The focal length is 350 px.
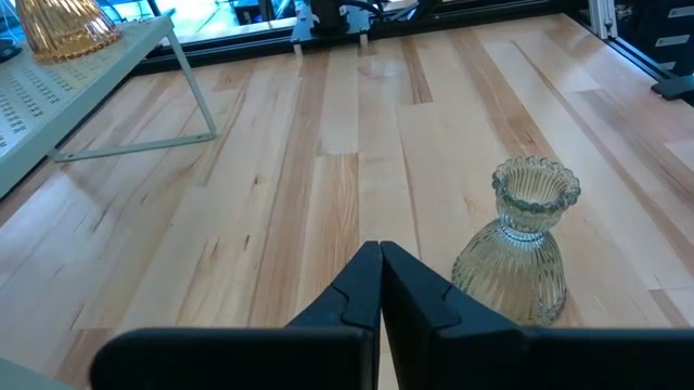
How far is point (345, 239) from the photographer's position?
29.2 cm

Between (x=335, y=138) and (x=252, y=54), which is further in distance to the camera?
(x=252, y=54)

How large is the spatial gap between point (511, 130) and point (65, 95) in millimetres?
378

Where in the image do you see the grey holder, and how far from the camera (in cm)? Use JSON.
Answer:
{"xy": [521, 244], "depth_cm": 19.3}

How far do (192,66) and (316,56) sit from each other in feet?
0.766

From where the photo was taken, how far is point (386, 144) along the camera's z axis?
1.233 feet

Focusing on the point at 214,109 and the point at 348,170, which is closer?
the point at 348,170

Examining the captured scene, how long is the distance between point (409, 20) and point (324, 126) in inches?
11.25

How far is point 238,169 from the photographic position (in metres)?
0.385

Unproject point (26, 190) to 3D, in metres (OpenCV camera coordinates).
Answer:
(-0.391, -0.010, 0.421)

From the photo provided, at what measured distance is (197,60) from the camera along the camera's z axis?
62.6 centimetres

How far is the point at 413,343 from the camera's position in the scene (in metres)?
0.070

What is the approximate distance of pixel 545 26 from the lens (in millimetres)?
533

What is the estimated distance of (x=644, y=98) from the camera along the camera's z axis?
365 millimetres

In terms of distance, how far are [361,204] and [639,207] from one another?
21.9 centimetres

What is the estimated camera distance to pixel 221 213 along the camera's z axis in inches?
13.25

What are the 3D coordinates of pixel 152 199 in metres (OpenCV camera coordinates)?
(-0.209, 0.001, 0.370)

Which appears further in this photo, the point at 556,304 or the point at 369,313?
the point at 556,304
